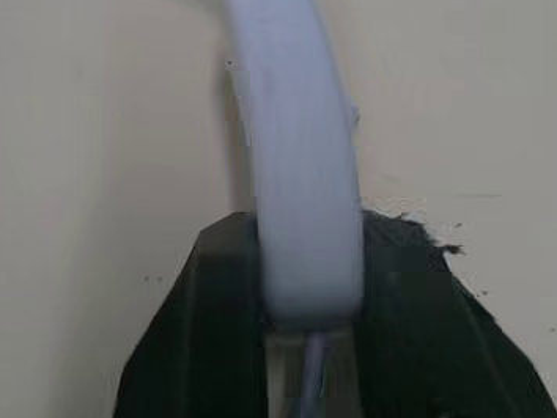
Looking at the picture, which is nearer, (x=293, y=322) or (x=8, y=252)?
(x=293, y=322)

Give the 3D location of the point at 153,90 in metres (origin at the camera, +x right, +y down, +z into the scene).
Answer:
(-0.025, -0.024, 0.122)

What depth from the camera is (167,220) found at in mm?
112

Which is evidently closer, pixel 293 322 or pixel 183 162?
pixel 293 322

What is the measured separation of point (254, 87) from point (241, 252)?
23mm

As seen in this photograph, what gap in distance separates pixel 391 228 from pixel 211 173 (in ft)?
0.148

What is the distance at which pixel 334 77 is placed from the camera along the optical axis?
8.5 cm

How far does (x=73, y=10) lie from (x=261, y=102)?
6.9 centimetres

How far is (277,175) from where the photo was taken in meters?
0.079

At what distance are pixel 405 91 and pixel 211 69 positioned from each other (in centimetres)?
3.8

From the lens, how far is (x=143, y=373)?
0.067 metres

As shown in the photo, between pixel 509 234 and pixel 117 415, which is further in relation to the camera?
pixel 509 234

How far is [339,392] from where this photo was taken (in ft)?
0.303

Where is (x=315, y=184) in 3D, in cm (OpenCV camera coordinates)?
(0.5, -0.3, 7.8)

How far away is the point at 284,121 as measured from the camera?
81mm

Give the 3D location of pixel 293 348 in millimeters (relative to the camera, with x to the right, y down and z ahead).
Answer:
(2, 21, 95)

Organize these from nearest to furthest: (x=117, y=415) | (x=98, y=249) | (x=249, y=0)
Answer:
1. (x=117, y=415)
2. (x=249, y=0)
3. (x=98, y=249)

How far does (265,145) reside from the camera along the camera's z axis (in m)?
0.080

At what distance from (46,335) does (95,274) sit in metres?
0.013

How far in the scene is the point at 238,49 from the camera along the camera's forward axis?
0.286 ft

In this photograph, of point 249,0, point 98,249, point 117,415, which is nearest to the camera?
point 117,415

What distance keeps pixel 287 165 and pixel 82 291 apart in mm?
50

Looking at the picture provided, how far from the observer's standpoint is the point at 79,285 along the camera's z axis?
0.109 metres
